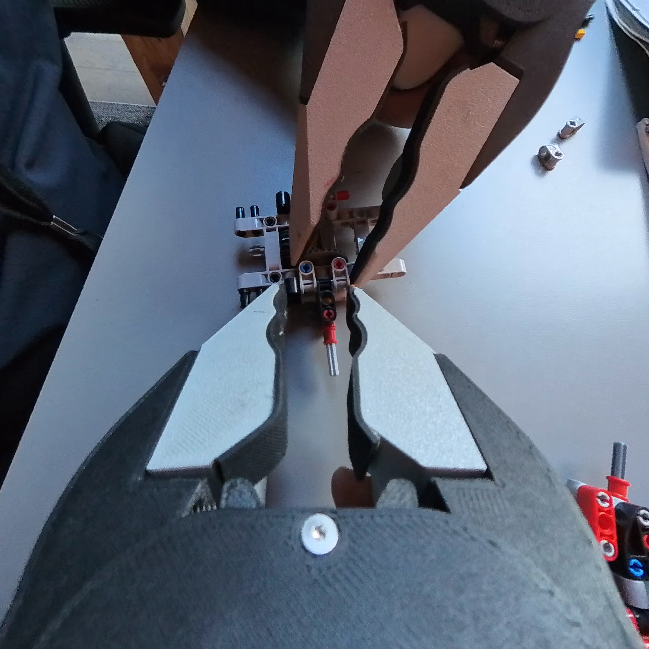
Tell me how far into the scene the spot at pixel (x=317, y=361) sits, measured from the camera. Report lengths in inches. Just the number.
6.4
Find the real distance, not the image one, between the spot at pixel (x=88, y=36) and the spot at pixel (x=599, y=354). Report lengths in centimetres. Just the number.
196.2
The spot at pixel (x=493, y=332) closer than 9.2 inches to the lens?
Yes.
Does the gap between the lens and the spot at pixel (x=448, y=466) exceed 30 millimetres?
Yes.
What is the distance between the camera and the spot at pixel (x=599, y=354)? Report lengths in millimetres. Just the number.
167
